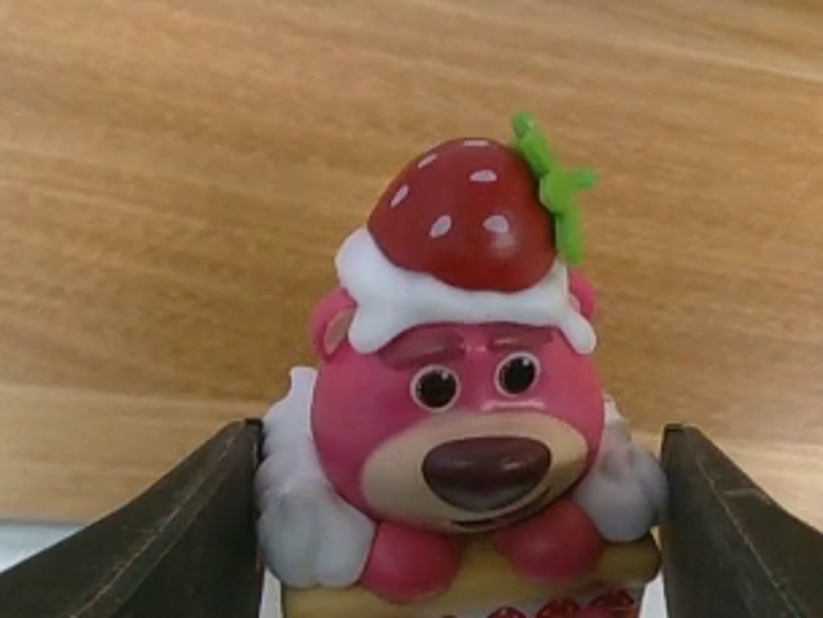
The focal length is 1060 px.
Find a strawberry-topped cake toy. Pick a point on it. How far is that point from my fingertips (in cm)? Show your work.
Where the fingertips would meet: at (469, 457), depth ≈ 14.9 cm
Strawberry-topped cake toy: at (457, 487), depth ≈ 11.7 cm
Forward = object depth - fingertip depth = 11.7 - 14.9 = -3.2 cm
Right of the fingertips ≈ 0.0 cm
Down from the fingertips ≈ -0.1 cm
Straight-line distance = √(forward² + right² + down²) = √((-3.2)² + 0.0² + (-0.1)²) = 3.2 cm
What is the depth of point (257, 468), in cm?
13.4
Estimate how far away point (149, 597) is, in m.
0.095
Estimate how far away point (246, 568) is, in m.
0.128
